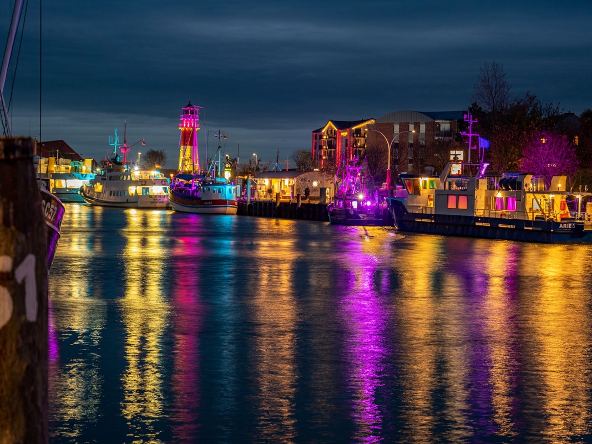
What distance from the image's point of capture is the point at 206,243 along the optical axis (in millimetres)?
47346

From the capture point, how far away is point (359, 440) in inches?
379

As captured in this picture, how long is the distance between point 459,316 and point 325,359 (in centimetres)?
634

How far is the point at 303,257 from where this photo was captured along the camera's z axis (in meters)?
37.3

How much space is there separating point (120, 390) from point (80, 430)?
1.86 m

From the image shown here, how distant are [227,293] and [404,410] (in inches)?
523

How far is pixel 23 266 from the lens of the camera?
10.8 feet

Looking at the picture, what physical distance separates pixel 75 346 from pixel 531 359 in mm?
8224

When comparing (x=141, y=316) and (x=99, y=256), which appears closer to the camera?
(x=141, y=316)

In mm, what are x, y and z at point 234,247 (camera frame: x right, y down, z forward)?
(-3328, 1377, 44470)

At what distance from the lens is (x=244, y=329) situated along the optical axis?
1717cm

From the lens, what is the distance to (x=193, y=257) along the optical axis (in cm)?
3716

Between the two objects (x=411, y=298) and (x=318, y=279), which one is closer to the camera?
(x=411, y=298)

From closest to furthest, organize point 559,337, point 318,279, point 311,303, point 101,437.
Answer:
point 101,437 → point 559,337 → point 311,303 → point 318,279

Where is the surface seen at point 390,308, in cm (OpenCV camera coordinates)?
(240, 220, 2066)

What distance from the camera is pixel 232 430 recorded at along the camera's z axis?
10.0 m

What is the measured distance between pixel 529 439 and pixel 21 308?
781 centimetres

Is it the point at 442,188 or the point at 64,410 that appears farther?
the point at 442,188

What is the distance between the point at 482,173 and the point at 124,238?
2492 cm

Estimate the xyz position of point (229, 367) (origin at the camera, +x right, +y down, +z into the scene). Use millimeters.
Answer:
(-1087, 2388, 13422)

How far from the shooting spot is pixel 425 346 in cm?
1548

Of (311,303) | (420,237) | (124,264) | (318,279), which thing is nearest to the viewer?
(311,303)

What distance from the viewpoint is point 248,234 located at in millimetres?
57751
